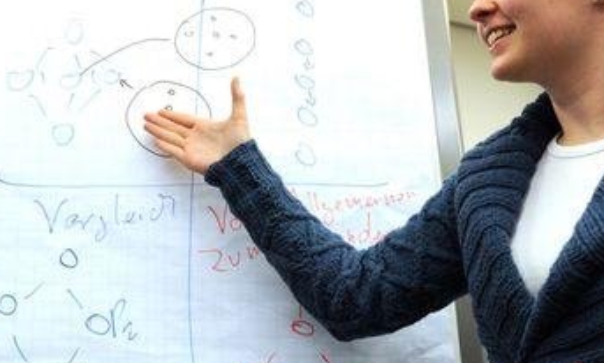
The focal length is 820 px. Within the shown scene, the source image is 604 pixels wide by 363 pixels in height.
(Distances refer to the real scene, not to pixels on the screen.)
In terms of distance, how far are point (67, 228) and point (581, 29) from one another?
66 centimetres

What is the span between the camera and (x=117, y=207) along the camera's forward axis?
1034 mm

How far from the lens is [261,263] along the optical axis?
3.47ft

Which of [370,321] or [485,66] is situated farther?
[485,66]

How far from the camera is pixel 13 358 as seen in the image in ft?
3.14

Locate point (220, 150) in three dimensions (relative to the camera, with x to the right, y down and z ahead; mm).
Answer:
(-105, -40, 1057)

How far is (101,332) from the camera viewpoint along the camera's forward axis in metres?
0.99

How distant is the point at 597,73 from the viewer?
0.98 metres

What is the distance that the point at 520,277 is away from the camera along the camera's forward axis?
2.87 ft

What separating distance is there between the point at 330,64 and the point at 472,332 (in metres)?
0.41

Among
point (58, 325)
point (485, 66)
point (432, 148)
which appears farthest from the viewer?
point (485, 66)

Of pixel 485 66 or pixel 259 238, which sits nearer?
pixel 259 238

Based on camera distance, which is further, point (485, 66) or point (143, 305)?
point (485, 66)

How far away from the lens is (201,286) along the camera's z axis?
1.03 meters

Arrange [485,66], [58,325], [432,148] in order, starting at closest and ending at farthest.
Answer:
[58,325] < [432,148] < [485,66]

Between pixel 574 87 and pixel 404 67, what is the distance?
0.85 feet

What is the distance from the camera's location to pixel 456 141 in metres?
1.17

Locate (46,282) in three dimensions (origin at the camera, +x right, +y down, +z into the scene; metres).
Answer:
(-0.31, 0.12, 0.99)

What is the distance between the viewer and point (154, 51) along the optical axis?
1107 mm

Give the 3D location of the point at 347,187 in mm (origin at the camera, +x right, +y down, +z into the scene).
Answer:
(60, 8, 1121)

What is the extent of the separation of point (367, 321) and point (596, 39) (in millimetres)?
423

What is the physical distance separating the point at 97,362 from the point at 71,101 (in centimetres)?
34

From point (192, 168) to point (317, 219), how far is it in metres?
0.17
